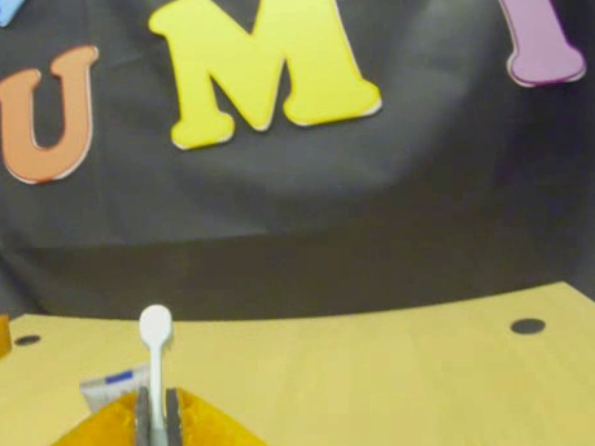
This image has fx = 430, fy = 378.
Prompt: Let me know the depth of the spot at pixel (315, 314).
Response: 27.5 inches

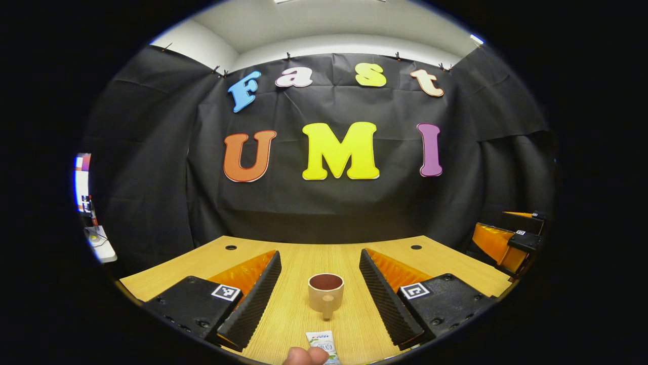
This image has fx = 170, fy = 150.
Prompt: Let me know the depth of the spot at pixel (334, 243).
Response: 27.8 inches

